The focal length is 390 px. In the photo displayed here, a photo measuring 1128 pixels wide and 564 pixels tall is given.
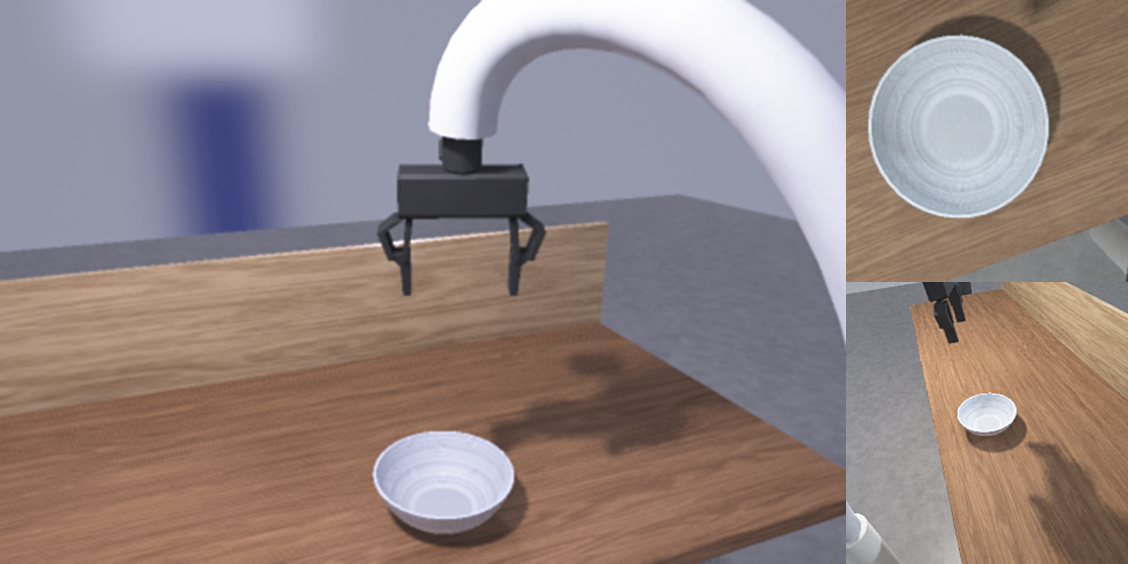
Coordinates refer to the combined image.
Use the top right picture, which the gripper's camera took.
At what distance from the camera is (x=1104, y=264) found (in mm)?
1111

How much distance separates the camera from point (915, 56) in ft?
1.361

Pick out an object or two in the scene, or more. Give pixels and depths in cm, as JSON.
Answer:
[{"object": "bowl", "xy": [959, 126], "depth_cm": 46.9}]

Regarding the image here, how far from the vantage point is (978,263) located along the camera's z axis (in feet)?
1.587

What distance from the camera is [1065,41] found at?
47.2 cm
